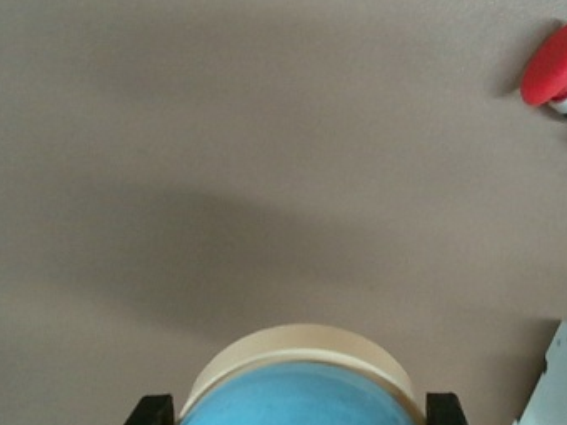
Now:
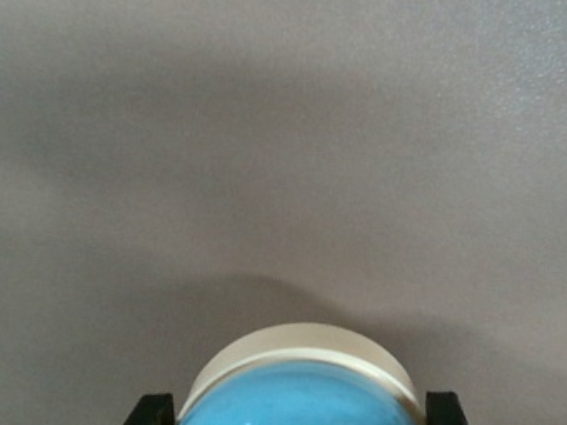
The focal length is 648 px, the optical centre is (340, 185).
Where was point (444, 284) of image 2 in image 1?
[393, 218]
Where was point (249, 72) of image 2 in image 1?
[258, 79]
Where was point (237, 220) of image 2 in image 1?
[253, 178]
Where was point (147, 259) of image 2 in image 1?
[194, 204]
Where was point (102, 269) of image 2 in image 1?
[164, 212]
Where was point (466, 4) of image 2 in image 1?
[402, 30]
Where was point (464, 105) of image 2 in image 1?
[403, 98]
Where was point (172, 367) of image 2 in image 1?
[213, 276]
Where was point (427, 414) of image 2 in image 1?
on the gripper
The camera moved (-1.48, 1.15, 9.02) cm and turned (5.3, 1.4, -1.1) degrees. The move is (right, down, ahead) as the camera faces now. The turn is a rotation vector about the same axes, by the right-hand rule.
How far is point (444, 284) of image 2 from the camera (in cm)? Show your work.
In image 1: (393, 218)
Lens distortion: small
Corrected for the turn = (393, 218) rotated by (-5.3, -1.4, 1.1) degrees = (376, 279)
Disparity in x = 376 - 444 = -68 px
Pixels from centre = 376 - 340 = 36 px
Depth = (focal length * move right - pixels from centre * move ahead) / disparity = (648 * (-1.48) - 36 * 9.02) / (-68) = (-959.04 - 324.72) / (-68) = -1283.76 / (-68) = 18.9 cm
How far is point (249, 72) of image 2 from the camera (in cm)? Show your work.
In image 1: (258, 79)
Lens distortion: small
Corrected for the turn = (258, 79) rotated by (-5.3, -1.4, 1.1) degrees = (244, 138)
Disparity in y = 138 - 72 = 66 px
Pixels from centre = 138 - 185 = -47 px
Depth = (focal length * move down - pixels from centre * move ahead) / disparity = (648 * 1.15 - (-47) * 9.02) / 66 = (745.2 - (-423.94)) / 66 = 1169.14 / 66 = 17.7 cm
